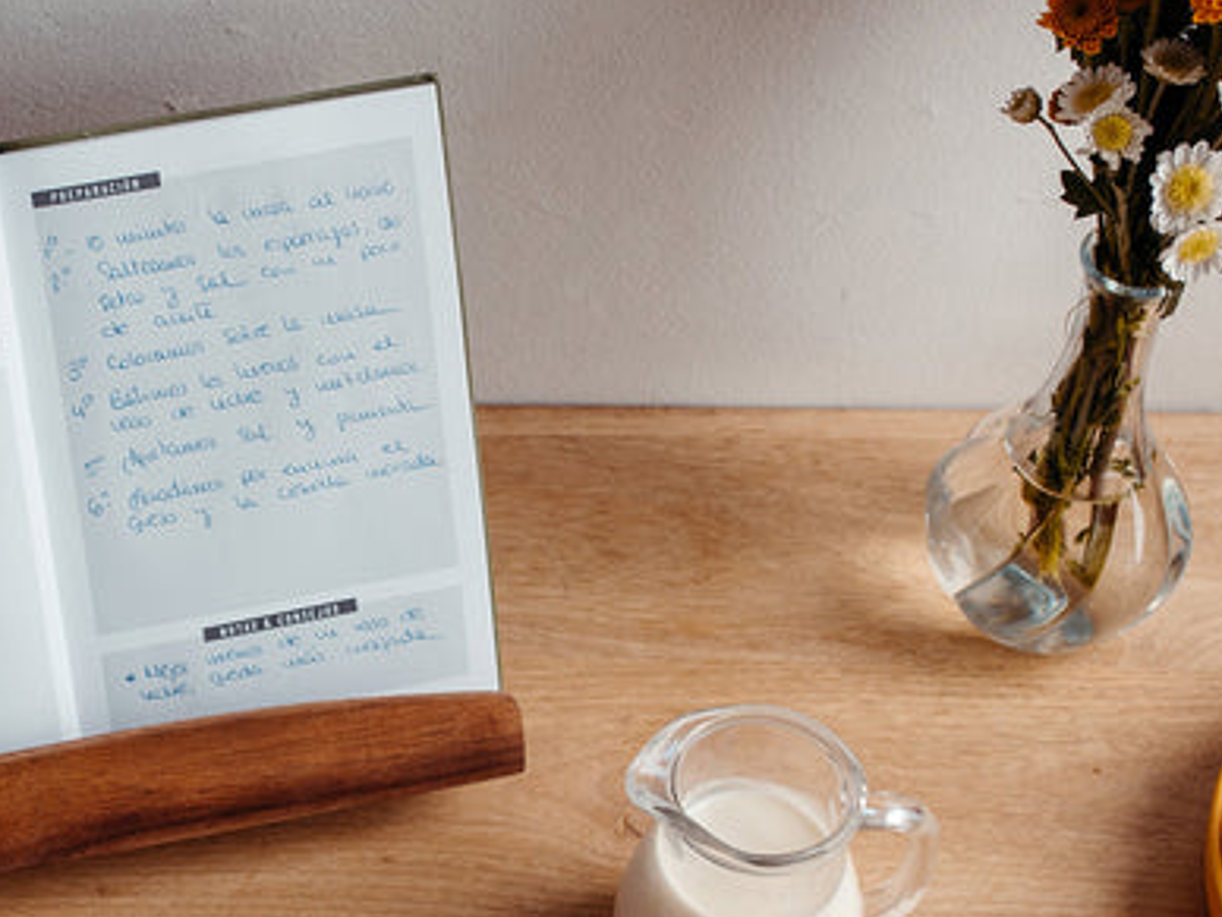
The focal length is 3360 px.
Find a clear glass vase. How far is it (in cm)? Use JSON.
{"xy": [1066, 490], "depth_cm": 113.2}
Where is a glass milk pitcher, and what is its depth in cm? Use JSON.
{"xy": [754, 880], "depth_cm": 102.1}
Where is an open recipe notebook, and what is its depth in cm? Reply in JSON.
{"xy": [20, 449], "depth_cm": 108.3}
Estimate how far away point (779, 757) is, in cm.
104.8
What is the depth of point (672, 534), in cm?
121.6
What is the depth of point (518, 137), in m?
1.18
